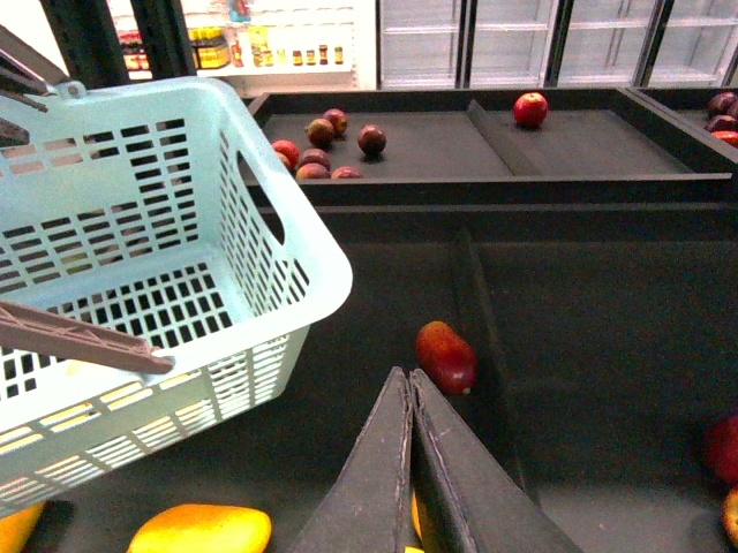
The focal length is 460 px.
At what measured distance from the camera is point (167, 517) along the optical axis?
433 mm

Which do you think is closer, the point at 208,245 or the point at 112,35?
the point at 208,245

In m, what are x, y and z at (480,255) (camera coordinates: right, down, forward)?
(0.210, -0.051, 0.873)

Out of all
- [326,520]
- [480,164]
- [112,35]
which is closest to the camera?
[326,520]

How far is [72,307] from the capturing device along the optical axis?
1.567ft

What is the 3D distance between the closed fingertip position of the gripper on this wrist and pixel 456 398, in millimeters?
519

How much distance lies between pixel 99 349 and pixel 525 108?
4.441 ft

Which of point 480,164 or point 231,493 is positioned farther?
point 480,164

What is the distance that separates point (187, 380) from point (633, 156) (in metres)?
1.218

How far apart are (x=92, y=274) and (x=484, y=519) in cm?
52.5

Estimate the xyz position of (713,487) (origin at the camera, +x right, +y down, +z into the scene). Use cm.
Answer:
(36.5, 21.9, 48.4)

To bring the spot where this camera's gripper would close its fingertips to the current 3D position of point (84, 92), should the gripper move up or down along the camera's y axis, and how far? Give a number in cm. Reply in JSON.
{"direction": "up", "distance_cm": 18.0}

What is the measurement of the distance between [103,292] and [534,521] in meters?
0.529

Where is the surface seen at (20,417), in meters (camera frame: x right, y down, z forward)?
(-0.160, 0.062, 0.208)

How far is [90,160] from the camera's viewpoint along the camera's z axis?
41.2 centimetres

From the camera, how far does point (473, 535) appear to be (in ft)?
0.194

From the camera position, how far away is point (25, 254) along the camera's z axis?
0.432 meters

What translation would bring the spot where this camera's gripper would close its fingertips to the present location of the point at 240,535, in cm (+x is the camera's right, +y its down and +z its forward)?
(-12.6, 21.0, 31.7)

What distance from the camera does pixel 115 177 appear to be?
43.4cm

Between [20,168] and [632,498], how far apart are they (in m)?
0.666

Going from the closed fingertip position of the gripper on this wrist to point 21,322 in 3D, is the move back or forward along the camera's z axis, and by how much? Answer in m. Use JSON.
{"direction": "forward", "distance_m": 0.087}

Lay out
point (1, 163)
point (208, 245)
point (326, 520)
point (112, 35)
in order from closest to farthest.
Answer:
point (326, 520)
point (1, 163)
point (208, 245)
point (112, 35)

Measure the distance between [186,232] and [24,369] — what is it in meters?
0.202

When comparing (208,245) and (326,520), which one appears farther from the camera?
(208,245)

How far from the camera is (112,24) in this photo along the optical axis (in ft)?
2.564

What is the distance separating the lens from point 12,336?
0.184 m

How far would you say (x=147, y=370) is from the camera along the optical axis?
0.225 meters
